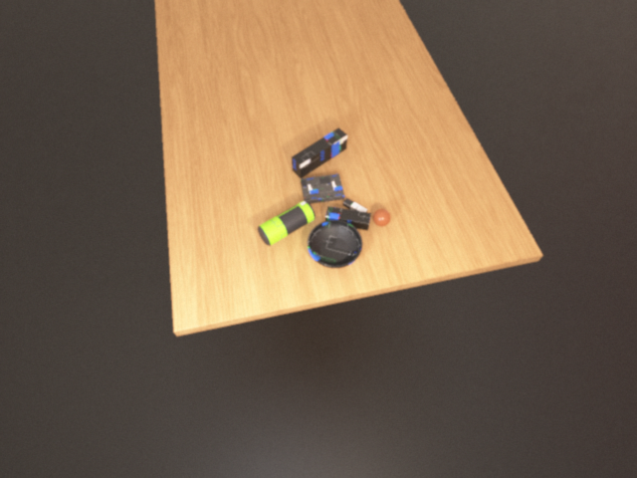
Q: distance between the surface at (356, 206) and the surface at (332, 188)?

8.0 cm.

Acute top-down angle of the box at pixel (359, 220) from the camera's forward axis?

79 deg.

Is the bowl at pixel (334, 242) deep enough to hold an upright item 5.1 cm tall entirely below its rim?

No.

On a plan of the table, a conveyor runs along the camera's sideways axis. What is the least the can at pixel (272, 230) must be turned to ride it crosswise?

54 deg.

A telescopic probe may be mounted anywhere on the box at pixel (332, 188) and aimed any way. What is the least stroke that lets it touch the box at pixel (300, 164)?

1.1 cm.

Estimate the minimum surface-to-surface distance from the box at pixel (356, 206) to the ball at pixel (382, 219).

2.1 cm.

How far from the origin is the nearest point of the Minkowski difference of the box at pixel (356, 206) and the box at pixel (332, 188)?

0.8 cm.

